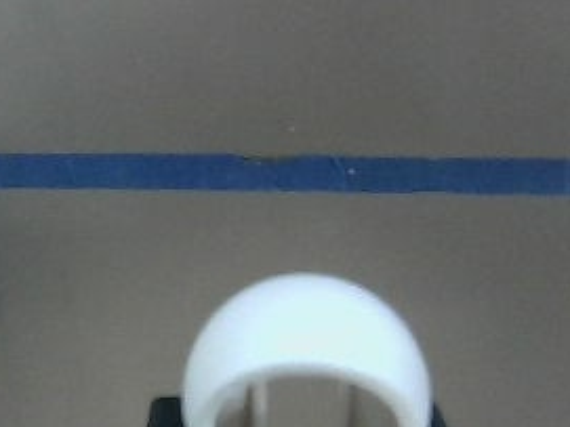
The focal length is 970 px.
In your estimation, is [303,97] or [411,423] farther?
[303,97]

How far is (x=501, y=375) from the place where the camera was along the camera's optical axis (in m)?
0.27

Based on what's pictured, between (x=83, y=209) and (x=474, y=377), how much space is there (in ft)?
0.38

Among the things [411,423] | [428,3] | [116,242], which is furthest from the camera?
[116,242]

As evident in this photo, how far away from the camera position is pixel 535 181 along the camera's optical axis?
248mm

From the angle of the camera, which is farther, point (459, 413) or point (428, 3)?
point (459, 413)

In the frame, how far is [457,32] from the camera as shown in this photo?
23.6 centimetres

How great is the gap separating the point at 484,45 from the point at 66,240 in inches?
4.73

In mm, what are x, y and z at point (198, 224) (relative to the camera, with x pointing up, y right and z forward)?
(-3, -23, 258)

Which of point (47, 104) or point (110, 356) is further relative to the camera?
point (110, 356)

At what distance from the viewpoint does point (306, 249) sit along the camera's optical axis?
25.8 cm

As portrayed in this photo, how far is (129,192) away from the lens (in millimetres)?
256

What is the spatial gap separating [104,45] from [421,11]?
0.08 meters

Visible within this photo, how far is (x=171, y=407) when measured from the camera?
0.476 feet

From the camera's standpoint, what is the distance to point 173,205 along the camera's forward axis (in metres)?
0.26

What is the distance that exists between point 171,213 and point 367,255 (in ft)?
0.17

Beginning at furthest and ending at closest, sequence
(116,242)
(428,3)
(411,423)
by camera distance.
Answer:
(116,242) → (428,3) → (411,423)

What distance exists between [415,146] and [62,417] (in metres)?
0.13

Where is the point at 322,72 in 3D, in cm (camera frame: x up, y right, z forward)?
(3.5, 0.9, 24.2)

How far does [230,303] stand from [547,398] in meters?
0.16

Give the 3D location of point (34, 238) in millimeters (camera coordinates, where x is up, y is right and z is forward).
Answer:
(-7, -69, 263)

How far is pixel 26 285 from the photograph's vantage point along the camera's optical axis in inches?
10.54

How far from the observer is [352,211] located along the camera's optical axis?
0.25 metres
